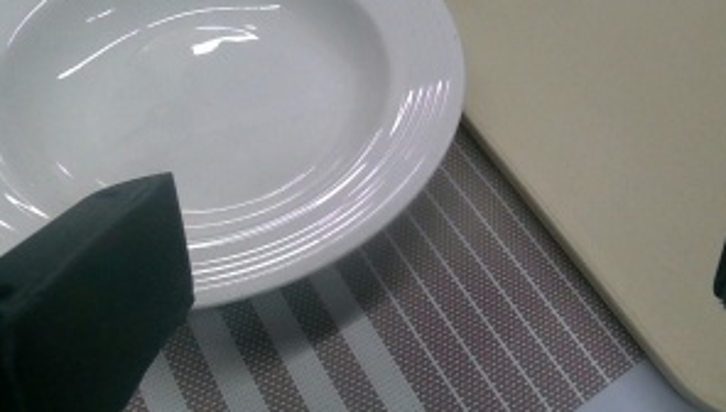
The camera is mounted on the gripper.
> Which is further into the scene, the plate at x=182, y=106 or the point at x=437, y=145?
the plate at x=182, y=106
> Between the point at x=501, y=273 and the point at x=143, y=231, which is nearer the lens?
the point at x=143, y=231
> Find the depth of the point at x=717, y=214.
roughly 214 millimetres
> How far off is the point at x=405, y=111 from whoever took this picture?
roughly 211 millimetres
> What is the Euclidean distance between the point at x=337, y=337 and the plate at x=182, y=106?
roughly 123 millimetres
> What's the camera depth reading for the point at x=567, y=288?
roughly 201 millimetres
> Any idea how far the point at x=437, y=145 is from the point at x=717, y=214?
roughly 129 millimetres
